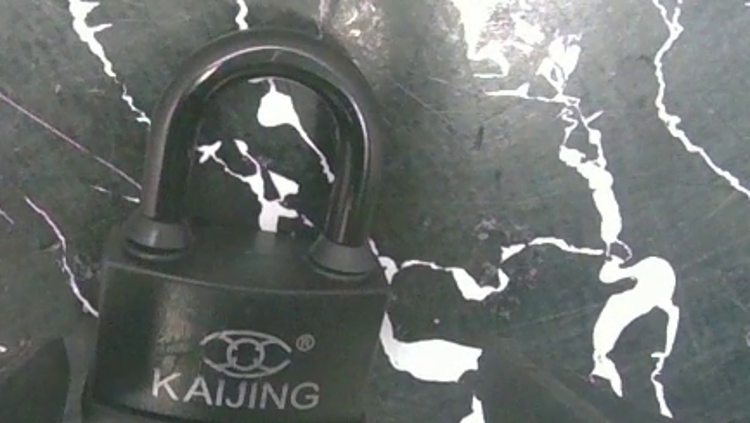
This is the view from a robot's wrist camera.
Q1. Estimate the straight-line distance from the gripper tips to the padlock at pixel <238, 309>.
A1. 0.022 metres

